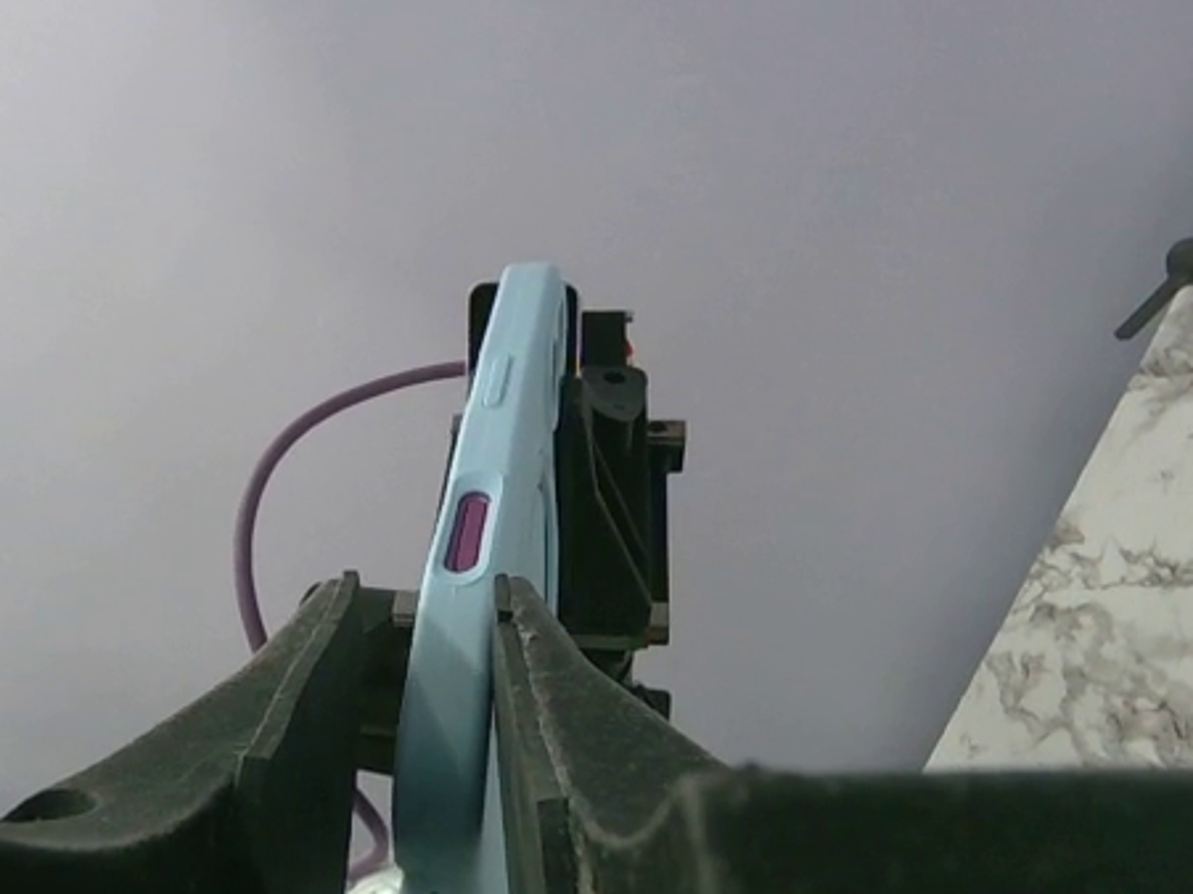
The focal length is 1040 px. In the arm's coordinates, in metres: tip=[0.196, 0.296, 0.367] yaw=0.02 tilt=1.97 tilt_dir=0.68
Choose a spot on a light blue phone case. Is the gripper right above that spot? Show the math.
Light blue phone case: at (495, 527)
Where the gripper would land: (443, 613)
Gap right in the picture: about 0.015 m
Gap up in the picture: about 0.014 m
Picture right, in the arm's axes = (cos(yaw), sin(yaw)) = (cos(0.02), sin(0.02)) = (1.000, 0.020)
Picture up, in the arm's axes = (-sin(yaw), cos(yaw)) = (-0.020, 1.000)
Move = gap right * picture right + gap up * picture up = 0.015 * (1.000, 0.020) + 0.014 * (-0.020, 1.000) = (0.015, 0.014) m
New position = tip + move = (0.196, 0.296) + (0.015, 0.014) = (0.211, 0.310) m
Distance to move = sqrt(0.015^2 + 0.014^2) = 0.021 m
Lined up (within 0.02 m)? 0.021 >= 0.02, so no
